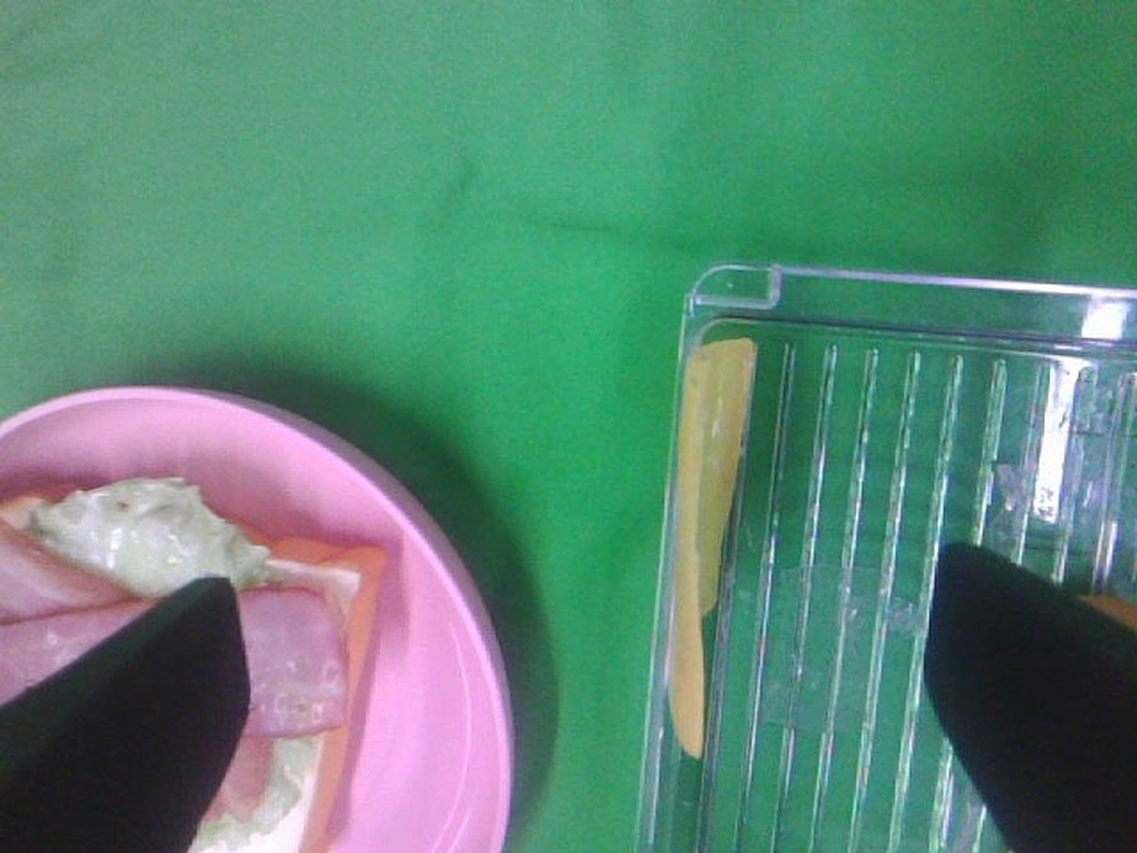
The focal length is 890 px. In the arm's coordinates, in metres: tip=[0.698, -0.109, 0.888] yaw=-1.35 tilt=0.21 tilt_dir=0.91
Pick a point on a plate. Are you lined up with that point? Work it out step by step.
Plate: pixel (432, 756)
Going straight down, the gripper lands at: (624, 399)
Gap right in the picture ≈ -0.059 m
Gap up in the picture ≈ -0.115 m
Picture right, in the arm's axes = (cos(yaw), sin(yaw)) = (cos(-1.35), sin(-1.35)) = (0.219, -0.976)
Picture up, in the arm's axes = (-sin(yaw), cos(yaw)) = (0.976, 0.219)
Move = gap right × picture right + gap up × picture up = -0.059 × (0.219, -0.976) + (-0.115) × (0.976, 0.219) = (-0.125, 0.032) m
Goal = tip + move = (0.698, -0.109) + (-0.125, 0.032) = (0.573, -0.077) m
Distance to move = √((-0.125)² + 0.032²) = 0.129 m
Lined up (within 0.02 m)? 0.129 ≥ 0.02, so no
